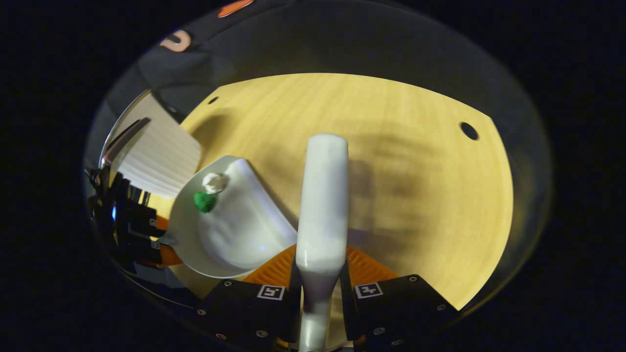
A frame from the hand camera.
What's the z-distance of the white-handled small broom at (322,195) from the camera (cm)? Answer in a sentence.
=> The white-handled small broom at (322,195) lies at roughly 11.2 cm from the camera.
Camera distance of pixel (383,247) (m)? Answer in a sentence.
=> Looking through the camera, pixel (383,247) is about 0.167 m away.
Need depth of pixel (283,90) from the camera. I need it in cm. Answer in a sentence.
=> Looking through the camera, pixel (283,90) is about 32.9 cm away.
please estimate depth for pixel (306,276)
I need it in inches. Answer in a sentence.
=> From the viewpoint of this photo, pixel (306,276) is 4.0 in away.
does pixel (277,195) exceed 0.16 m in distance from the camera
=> Yes
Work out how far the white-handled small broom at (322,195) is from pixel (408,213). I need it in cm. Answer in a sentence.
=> The vector from the white-handled small broom at (322,195) to pixel (408,213) has a length of 13.1 cm.
